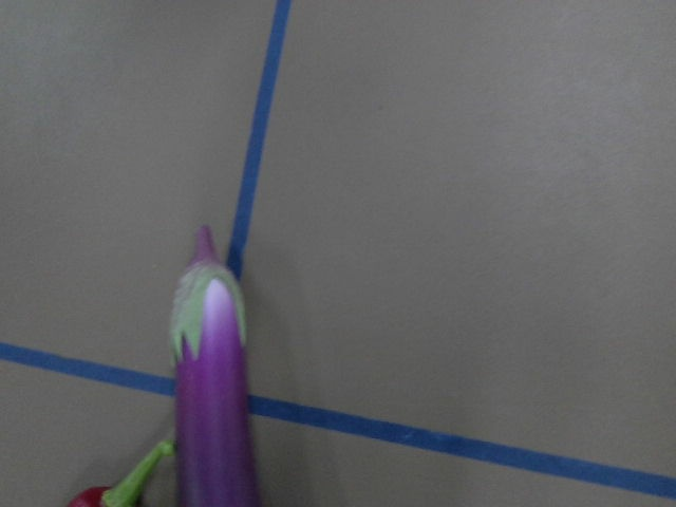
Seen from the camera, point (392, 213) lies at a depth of 27.6cm.
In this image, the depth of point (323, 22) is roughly 30.5cm.
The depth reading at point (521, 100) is 27.8cm.
